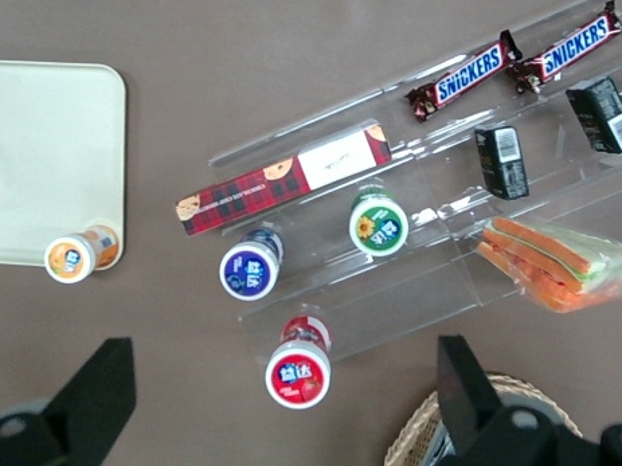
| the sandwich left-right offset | Right by 7.7 inches |
